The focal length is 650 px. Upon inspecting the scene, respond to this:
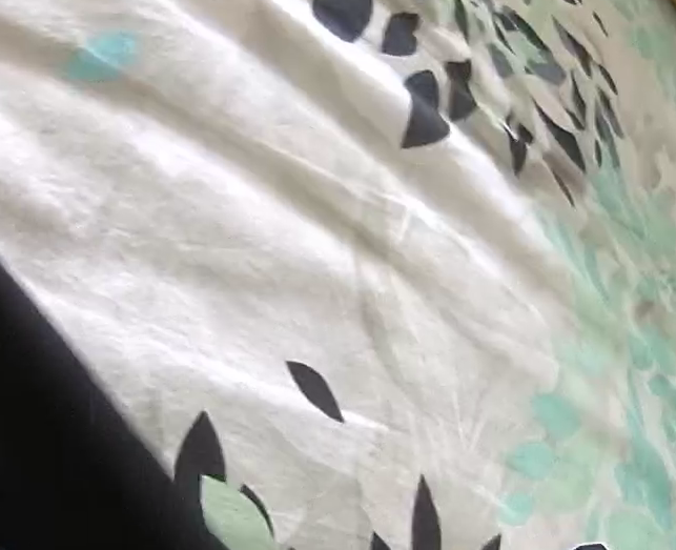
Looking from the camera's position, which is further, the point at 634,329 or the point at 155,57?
the point at 634,329

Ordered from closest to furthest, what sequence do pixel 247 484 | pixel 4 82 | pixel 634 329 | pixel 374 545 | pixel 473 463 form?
pixel 4 82 → pixel 247 484 → pixel 374 545 → pixel 473 463 → pixel 634 329

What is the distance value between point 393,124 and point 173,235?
0.115 m

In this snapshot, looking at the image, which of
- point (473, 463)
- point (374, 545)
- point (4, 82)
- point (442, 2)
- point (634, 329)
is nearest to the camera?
point (4, 82)

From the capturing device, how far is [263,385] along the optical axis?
178 mm

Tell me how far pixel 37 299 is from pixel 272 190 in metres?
0.083

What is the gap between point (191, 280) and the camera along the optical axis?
171mm

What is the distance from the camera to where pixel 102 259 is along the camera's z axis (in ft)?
0.505

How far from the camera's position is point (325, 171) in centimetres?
21.7

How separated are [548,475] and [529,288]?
0.286ft

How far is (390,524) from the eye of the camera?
198 millimetres

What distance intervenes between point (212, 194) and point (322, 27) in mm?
95

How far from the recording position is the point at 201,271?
17.3cm

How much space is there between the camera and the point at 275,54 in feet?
0.705

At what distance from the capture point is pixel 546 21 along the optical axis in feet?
1.409

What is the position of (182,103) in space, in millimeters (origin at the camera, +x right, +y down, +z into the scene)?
(-44, -51, 182)

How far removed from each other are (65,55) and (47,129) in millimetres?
25

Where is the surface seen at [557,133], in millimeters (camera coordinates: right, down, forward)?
(136, -90, 381)

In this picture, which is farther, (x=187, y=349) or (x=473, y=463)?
(x=473, y=463)

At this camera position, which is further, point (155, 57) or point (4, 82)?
point (155, 57)

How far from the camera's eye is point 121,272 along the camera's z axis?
15.7 centimetres

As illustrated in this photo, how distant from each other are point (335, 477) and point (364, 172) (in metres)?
0.106

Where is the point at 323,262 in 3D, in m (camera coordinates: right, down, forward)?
(-0.005, -0.004, 0.206)
